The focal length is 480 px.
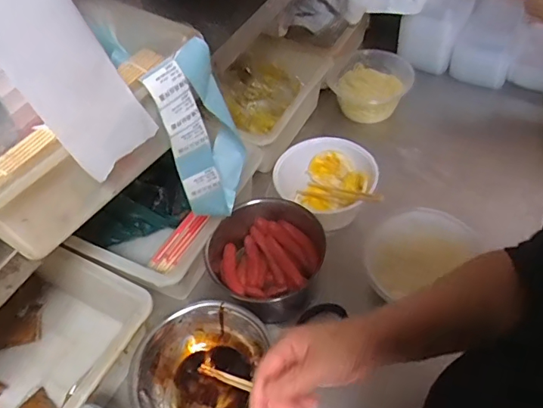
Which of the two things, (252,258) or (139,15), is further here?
(252,258)

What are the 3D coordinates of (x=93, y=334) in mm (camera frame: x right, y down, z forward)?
(-267, 195, 735)

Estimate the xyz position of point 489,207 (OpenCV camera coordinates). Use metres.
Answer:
(0.387, 0.005, 0.843)

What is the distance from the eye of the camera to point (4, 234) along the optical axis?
1.374ft

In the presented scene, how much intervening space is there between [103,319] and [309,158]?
42.4cm

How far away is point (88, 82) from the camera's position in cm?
38.8

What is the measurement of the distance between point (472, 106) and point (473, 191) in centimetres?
22.5

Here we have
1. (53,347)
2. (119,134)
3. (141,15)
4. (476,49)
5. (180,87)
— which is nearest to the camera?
(119,134)

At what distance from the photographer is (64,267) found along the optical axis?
2.305 feet

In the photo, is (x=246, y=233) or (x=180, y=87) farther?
(x=246, y=233)

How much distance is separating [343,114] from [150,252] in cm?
45.9

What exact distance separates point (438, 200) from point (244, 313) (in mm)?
424

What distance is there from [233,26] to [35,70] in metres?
0.482

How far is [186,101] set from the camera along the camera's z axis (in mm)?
465

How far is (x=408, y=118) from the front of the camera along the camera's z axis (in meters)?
0.955

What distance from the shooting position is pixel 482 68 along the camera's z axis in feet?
3.192

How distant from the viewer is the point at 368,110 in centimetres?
94.9

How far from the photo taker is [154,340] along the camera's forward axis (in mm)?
672

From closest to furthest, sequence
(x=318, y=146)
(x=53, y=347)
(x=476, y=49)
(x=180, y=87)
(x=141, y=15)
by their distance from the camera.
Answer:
(x=180, y=87), (x=141, y=15), (x=53, y=347), (x=318, y=146), (x=476, y=49)

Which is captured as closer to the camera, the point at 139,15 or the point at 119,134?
the point at 119,134

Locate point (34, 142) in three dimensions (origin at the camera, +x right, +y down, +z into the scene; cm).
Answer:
(-20.0, -5.2, 41.2)

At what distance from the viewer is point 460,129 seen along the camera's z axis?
988 millimetres

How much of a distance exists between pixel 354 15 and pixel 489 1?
0.266 m
